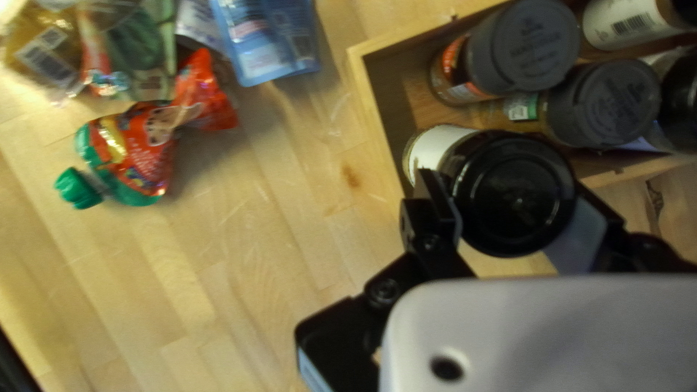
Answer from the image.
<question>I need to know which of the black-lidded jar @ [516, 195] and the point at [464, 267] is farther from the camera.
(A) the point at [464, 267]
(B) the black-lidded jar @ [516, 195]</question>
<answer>B</answer>
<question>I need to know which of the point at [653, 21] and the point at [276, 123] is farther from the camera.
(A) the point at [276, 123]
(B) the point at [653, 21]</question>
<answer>A</answer>
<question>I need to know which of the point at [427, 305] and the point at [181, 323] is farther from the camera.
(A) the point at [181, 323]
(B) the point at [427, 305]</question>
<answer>A</answer>
